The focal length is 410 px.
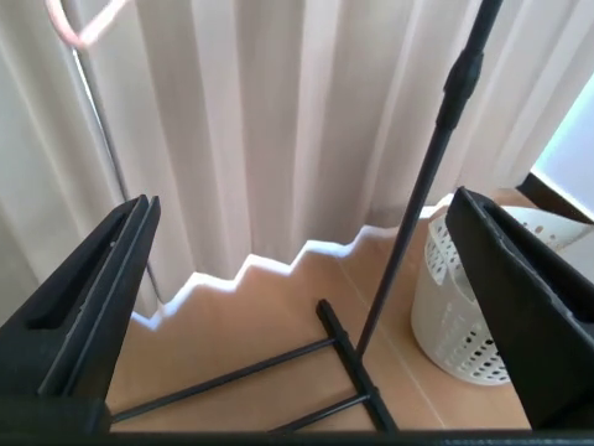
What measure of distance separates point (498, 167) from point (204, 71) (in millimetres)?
1139

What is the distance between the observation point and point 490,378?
104.3cm

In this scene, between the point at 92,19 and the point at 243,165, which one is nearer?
the point at 92,19

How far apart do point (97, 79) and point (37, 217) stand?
13.15 inches

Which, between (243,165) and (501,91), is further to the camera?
(501,91)

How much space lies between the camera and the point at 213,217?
1009mm

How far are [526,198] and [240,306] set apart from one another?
1177 millimetres

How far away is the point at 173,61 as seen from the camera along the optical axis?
71.5cm

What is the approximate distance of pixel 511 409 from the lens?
105.5cm

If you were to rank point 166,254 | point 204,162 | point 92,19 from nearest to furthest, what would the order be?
point 92,19
point 204,162
point 166,254

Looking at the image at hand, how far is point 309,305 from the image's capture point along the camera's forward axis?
1.223 metres

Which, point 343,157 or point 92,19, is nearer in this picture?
point 92,19

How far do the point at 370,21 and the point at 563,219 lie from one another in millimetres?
692

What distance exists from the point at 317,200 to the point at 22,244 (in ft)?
2.479

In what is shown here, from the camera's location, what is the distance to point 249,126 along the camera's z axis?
0.925 meters

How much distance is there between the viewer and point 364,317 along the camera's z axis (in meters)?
1.206

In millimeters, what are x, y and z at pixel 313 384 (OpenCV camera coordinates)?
(42, 420, 1056)

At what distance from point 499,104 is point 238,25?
32.65 inches

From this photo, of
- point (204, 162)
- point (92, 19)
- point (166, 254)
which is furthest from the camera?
point (166, 254)

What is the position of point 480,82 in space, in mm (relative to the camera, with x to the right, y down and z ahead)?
(483, -371, 1094)

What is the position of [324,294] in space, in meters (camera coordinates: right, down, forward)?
(0.084, 0.219, 1.255)

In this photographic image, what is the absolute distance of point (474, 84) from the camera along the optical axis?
493 millimetres

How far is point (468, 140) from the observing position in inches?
49.65
